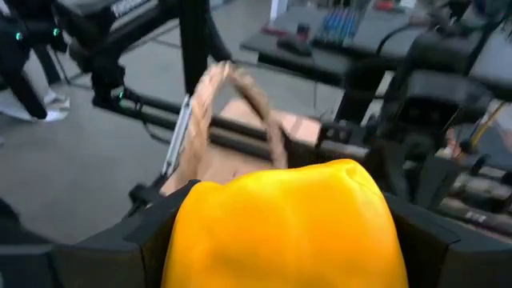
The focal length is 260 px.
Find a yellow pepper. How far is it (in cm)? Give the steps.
Pixel: (286, 228)
Endpoints: (174, 224), (394, 224)
Apparent size = 394 - 174 = 220 px
True size: about 6.2 cm
Distance from the camera = focal length * true size / apparent size = 260 * 6.2 / 220 = 7.3 cm
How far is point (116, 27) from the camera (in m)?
0.52
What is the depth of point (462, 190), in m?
0.27
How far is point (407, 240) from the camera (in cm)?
7.2
